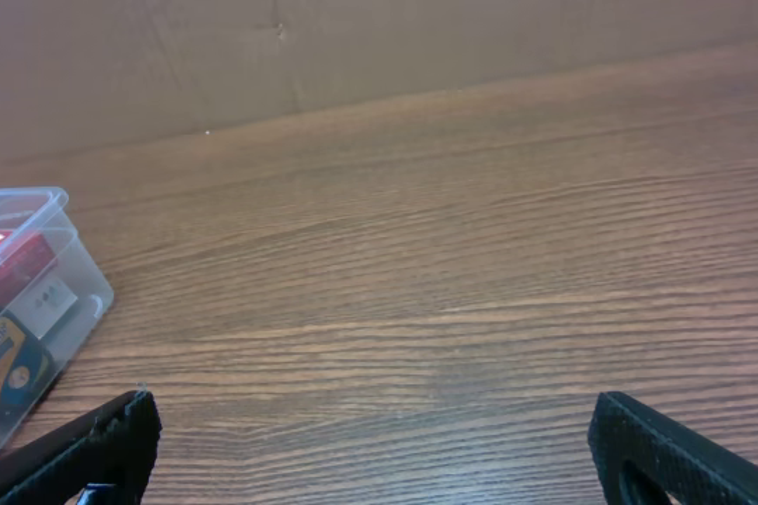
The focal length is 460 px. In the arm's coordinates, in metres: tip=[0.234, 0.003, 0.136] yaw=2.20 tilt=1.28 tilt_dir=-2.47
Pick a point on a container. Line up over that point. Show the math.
Container: pixel (17, 293)
Spot straight below the gripper: below the image
Error right in the image ≈ -0.244 m
Error up in the image ≈ 0.151 m
Image right, in the arm's axes = (cos(yaw), sin(yaw)) = (cos(2.20), sin(2.20)) = (-0.589, 0.808)
Image up, in the arm's axes = (-sin(yaw), cos(yaw)) = (-0.808, -0.589)
Move = error right × image right + error up × image up = -0.244 × (-0.589, 0.808) + 0.151 × (-0.808, -0.589) = (0.022, -0.286) m
Goal = tip + move = (0.234, 0.003) + (0.022, -0.286) = (0.256, -0.283) m
Length of the move = √(0.022² + (-0.286)²) = 0.287 m
Lined up to begin with (within 0.02 m)? 0.287 ≥ 0.02, so no
